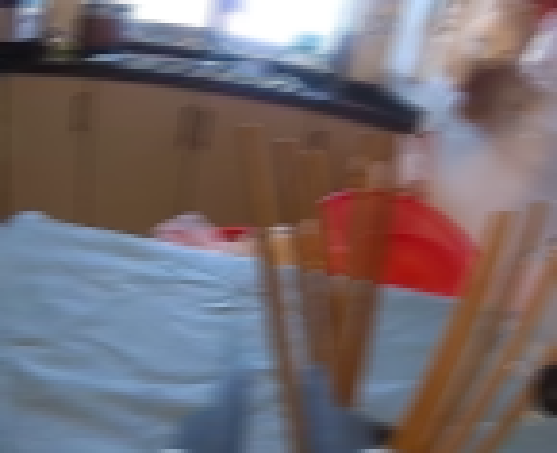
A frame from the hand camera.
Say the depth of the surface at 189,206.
About 1.453 meters.
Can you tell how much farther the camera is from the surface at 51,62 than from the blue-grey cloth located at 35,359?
Looks like 0.936 meters.
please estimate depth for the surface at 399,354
0.395 meters, roughly.
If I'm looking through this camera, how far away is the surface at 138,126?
Maybe 1.318 meters.
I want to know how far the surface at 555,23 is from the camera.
I'd say 0.502 meters.
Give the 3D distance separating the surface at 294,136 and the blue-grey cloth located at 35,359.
About 1.172 meters apart.
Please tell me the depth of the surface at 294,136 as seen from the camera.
Depth: 1.357 meters.
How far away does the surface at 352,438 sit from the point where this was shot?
Somewhere near 0.083 meters.
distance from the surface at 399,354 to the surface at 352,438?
Looks like 0.338 meters.
